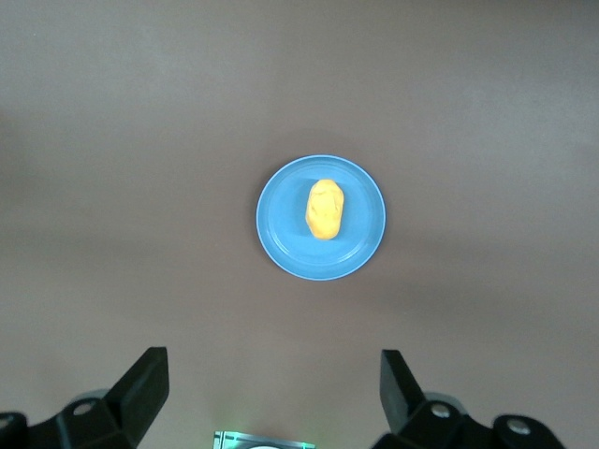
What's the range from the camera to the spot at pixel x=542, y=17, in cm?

50cm.

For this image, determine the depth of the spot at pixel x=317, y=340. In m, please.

0.63m.

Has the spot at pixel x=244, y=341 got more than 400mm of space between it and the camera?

Yes.

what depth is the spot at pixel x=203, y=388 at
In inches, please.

26in.

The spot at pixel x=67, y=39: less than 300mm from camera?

No.

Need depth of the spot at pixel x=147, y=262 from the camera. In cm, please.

60cm.

